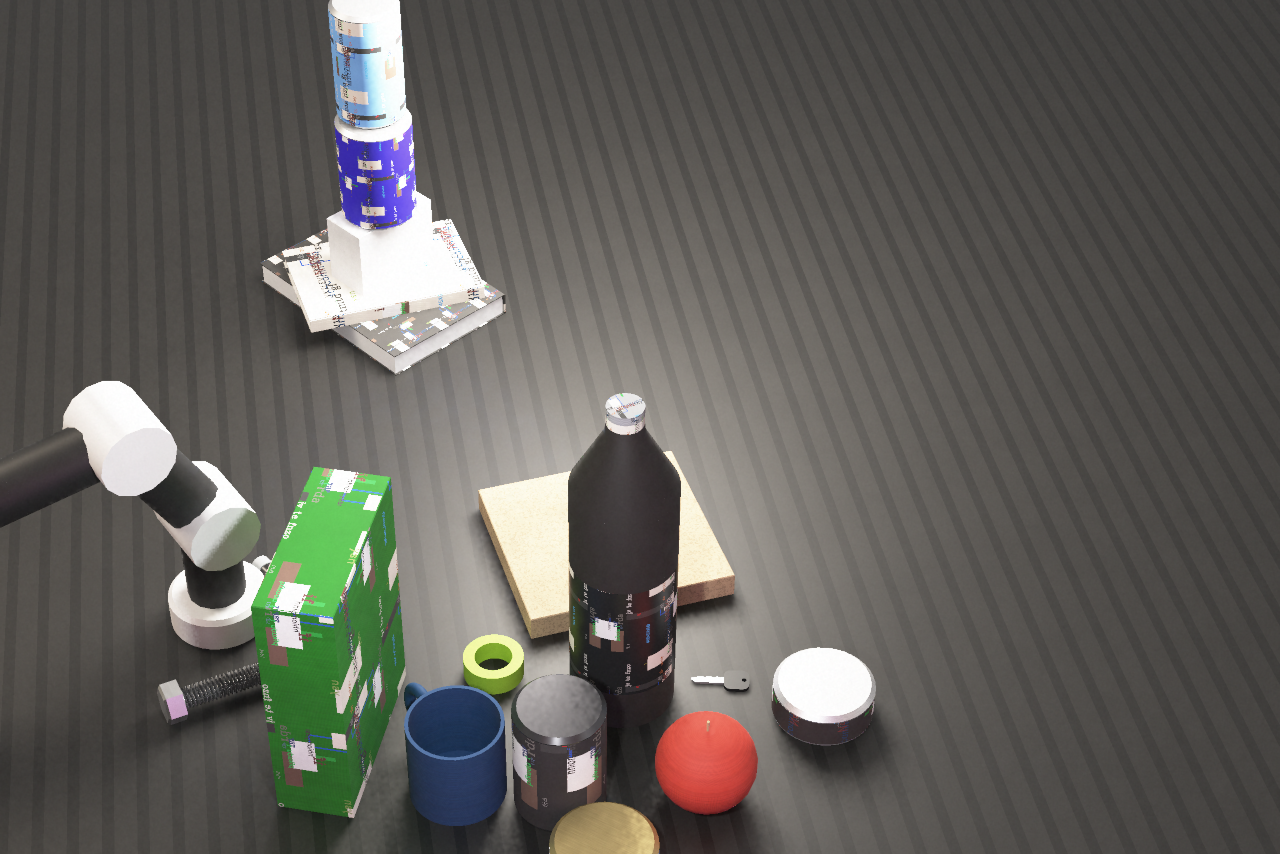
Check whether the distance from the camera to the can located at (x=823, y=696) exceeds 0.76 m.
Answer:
Yes
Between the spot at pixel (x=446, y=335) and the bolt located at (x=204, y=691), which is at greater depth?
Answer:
The spot at pixel (x=446, y=335)
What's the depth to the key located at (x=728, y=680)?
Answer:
About 1.92 m
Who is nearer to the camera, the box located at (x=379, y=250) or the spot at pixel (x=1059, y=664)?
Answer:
The spot at pixel (x=1059, y=664)
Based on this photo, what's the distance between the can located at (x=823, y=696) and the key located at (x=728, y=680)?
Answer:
About 0.09 m
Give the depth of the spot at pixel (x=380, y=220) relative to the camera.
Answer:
About 2.21 m
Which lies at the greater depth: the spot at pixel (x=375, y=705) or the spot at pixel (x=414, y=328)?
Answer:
The spot at pixel (x=414, y=328)
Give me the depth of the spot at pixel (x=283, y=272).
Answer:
About 2.31 m
